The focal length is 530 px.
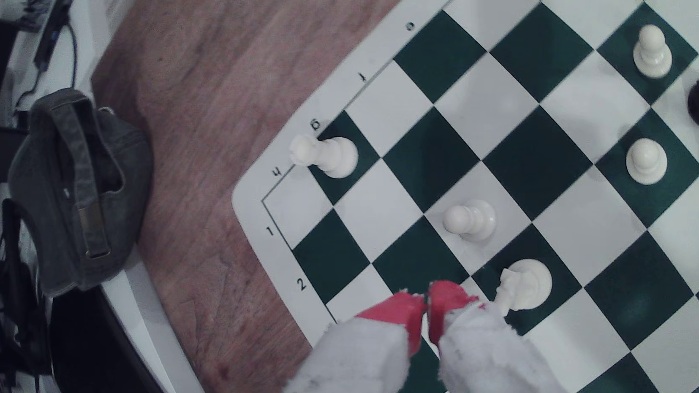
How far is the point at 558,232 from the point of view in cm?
20.4

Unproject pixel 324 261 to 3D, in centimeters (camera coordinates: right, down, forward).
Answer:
(-1.3, 3.4, 27.1)

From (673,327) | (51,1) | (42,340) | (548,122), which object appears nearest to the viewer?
(673,327)

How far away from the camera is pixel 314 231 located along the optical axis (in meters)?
0.28

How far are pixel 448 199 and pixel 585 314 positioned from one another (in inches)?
3.24

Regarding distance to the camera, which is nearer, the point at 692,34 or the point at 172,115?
the point at 692,34

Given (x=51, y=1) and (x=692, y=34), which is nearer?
(x=692, y=34)

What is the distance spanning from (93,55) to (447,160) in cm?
43.4

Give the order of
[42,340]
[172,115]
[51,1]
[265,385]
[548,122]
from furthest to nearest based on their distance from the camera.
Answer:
[51,1], [42,340], [172,115], [265,385], [548,122]

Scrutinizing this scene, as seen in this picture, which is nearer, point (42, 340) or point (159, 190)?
point (159, 190)

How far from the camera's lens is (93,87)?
0.46 meters

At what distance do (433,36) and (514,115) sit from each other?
6.0 cm

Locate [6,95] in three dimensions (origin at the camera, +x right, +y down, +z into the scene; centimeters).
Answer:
(-67.8, -19.5, 76.1)

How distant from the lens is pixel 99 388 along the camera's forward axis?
41.8 cm

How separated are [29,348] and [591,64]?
0.63m

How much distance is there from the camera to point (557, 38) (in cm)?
21.0

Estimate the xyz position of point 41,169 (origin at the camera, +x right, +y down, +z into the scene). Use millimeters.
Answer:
(-323, -28, 445)

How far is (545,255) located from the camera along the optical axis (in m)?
0.21

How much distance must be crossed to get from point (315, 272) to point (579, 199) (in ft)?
0.46

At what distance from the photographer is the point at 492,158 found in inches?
8.85

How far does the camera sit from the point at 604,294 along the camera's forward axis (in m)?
0.19

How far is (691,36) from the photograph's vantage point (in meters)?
0.17

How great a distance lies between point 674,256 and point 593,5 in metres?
0.12
